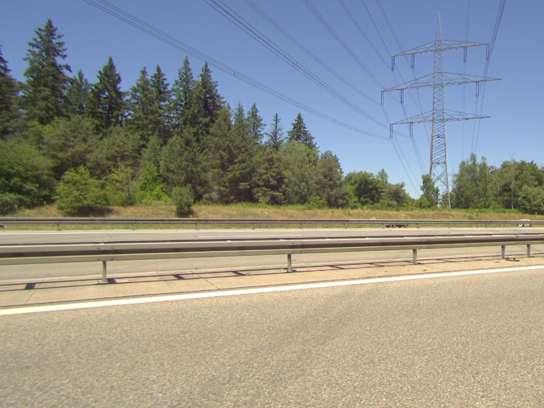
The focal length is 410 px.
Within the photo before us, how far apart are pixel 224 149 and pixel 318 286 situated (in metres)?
73.4

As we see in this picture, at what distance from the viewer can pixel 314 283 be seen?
8.06 meters

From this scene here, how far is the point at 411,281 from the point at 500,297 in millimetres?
1867

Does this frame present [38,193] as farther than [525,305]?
Yes

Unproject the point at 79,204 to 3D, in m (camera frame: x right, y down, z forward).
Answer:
(-25.27, 0.01, 55.91)

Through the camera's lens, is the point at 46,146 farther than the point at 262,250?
Yes

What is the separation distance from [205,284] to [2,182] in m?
58.1

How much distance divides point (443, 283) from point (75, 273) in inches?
314

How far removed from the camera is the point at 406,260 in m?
12.0

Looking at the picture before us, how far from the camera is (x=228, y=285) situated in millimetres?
7889

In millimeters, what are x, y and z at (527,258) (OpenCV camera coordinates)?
(8019, 1639, 12281)

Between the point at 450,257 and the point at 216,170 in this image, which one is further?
the point at 216,170

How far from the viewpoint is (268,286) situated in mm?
7729

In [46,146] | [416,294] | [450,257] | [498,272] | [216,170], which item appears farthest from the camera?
[216,170]

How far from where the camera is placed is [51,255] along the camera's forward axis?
741cm

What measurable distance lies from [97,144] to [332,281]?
79.4 m

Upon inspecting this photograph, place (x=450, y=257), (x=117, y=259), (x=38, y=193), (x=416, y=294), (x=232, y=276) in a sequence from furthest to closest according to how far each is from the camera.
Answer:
1. (x=38, y=193)
2. (x=450, y=257)
3. (x=232, y=276)
4. (x=117, y=259)
5. (x=416, y=294)

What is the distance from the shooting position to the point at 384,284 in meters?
7.88

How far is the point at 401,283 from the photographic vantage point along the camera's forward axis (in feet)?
26.9

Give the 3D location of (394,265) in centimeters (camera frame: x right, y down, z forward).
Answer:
(321, 156, 1050)

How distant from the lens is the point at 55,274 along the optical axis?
9398mm

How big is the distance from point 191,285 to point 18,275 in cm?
416

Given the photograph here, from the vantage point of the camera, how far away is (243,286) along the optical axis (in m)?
7.85
